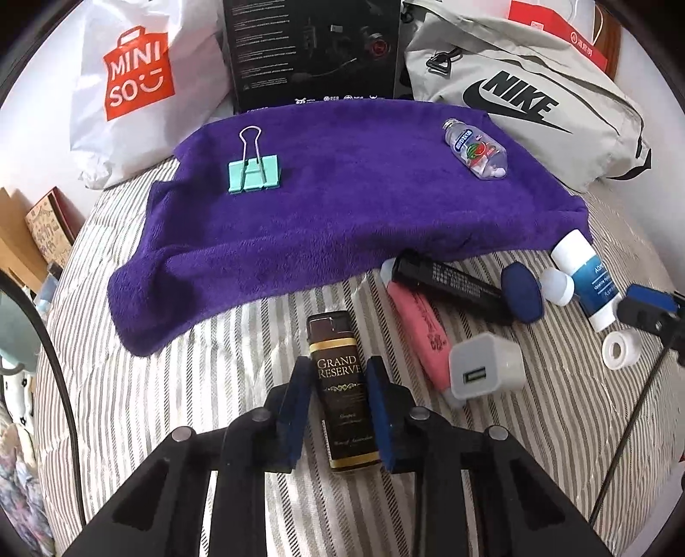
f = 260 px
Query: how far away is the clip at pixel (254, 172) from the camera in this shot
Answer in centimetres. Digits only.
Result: 18.4
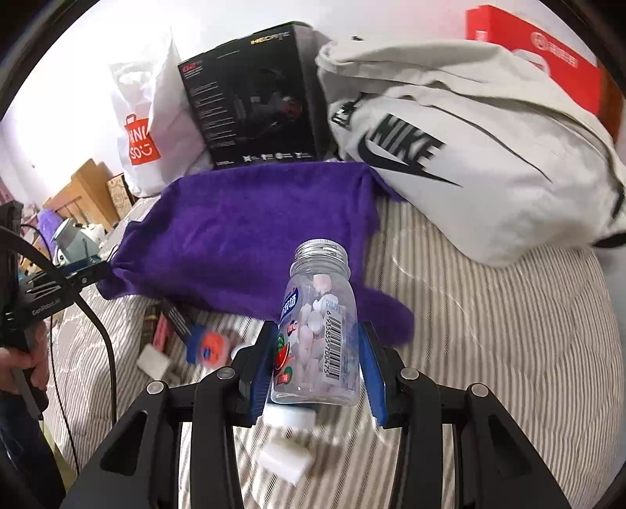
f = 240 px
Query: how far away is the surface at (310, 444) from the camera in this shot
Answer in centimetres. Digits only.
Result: 14.1
